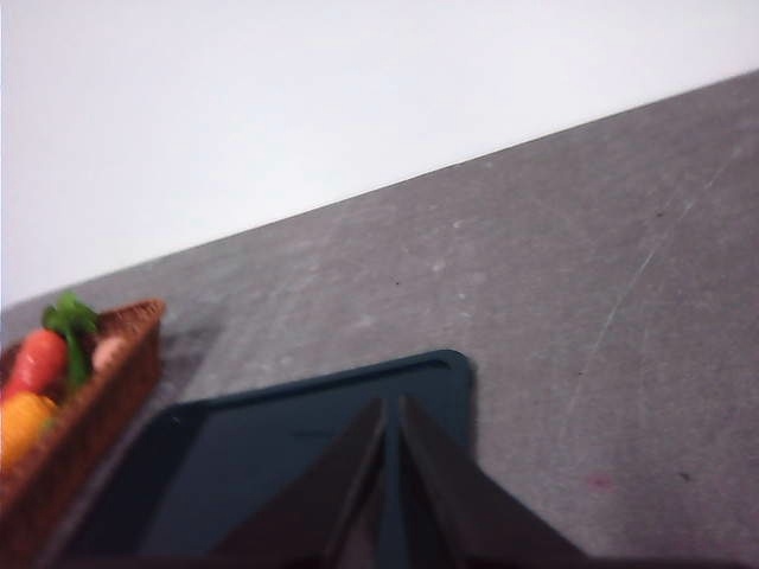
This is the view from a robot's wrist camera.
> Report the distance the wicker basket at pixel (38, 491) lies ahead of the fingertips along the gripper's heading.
About 17.3 cm, forward only.
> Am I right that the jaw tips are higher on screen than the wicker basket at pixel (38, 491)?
Yes.
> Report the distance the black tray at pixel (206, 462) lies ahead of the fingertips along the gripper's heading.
About 19.6 cm, forward only.
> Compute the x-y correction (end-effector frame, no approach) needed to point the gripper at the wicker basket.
Go 23.0 cm to the left and 18.2 cm down.
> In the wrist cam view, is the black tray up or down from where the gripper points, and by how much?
Moving 17.8 cm down aligns it.
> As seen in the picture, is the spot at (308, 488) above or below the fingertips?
In the picture, the spot at (308, 488) is below the fingertips.
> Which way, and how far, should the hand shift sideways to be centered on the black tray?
12.6 cm to the left or so.
